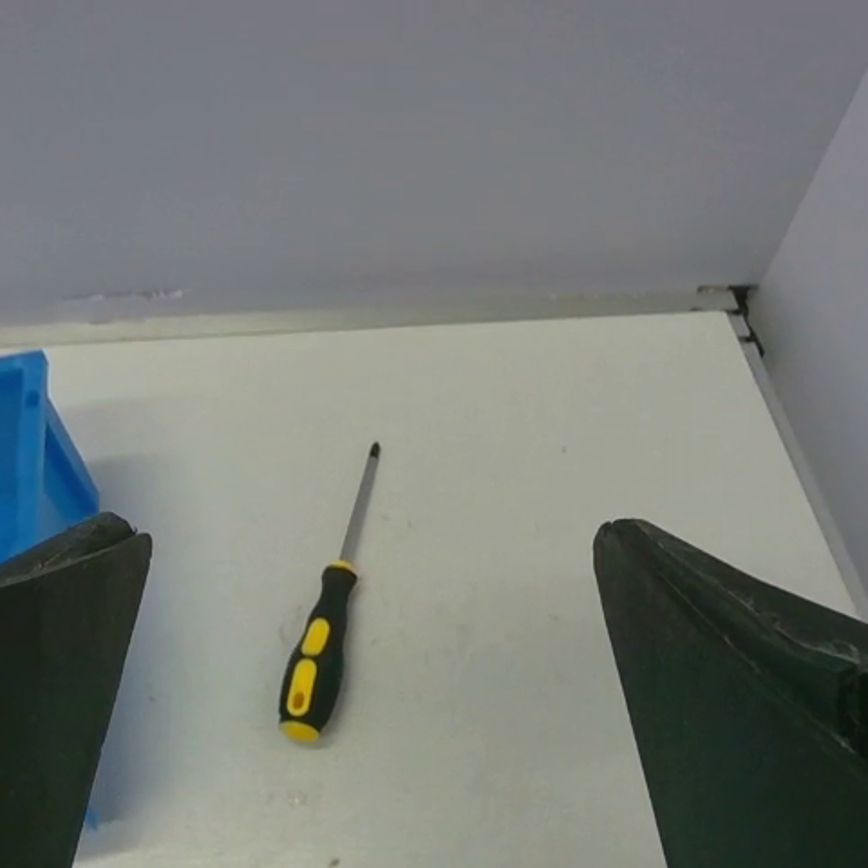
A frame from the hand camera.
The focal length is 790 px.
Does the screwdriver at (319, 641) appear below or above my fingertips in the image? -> In the image, the screwdriver at (319, 641) is below the fingertips.
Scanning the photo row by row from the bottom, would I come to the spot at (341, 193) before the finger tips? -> No.
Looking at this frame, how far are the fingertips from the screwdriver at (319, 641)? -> The distance separating the screwdriver at (319, 641) from the fingertips is 292 mm.
